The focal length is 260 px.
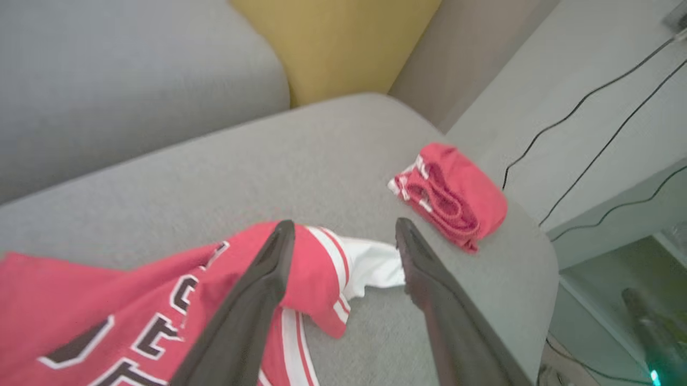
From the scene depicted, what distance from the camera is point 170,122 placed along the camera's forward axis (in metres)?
0.41

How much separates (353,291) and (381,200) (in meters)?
0.15

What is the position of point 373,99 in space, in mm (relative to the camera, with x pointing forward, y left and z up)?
(554, -64, 223)

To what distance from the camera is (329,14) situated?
0.48 metres

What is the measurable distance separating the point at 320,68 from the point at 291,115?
0.20 meters

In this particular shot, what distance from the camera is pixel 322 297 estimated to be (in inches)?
7.54

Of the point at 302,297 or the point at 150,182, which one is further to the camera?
the point at 150,182

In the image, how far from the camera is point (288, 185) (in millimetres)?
314

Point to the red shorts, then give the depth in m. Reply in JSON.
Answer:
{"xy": [456, 193], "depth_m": 0.344}

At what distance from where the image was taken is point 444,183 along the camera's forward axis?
349 millimetres

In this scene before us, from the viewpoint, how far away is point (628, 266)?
0.77m

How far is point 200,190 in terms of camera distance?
0.895 feet

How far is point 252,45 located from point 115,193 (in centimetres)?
42.9

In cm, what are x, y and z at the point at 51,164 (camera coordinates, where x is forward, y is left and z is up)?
(31.9, 37.8, 5.2)

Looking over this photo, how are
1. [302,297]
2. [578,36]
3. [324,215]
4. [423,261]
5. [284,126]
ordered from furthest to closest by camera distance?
[578,36] → [284,126] → [324,215] → [302,297] → [423,261]

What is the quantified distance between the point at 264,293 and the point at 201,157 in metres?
0.28

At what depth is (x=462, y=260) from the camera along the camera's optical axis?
0.35m

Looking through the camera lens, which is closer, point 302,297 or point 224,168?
point 302,297
